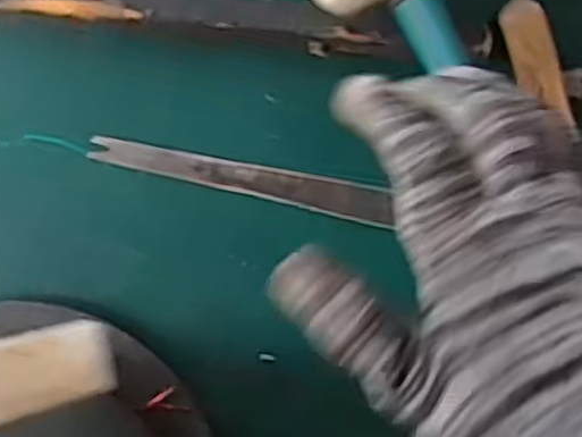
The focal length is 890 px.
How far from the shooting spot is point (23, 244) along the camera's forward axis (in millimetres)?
478

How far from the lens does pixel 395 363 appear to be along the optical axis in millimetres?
275

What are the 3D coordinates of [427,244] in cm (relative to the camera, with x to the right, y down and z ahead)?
(4.1, 0.7, 26.6)

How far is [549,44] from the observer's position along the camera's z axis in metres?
0.431

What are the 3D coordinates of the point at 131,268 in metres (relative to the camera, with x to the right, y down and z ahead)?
(-0.081, 0.025, 0.461)

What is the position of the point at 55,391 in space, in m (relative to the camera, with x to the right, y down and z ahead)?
(-0.063, 0.046, 0.248)

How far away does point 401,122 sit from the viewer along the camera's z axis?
0.909ft

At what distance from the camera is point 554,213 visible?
0.270 m

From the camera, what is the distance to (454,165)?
269 mm

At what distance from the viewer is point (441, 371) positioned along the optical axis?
0.269 meters

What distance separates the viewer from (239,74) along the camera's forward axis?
1.571 ft

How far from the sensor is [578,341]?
26.2 cm
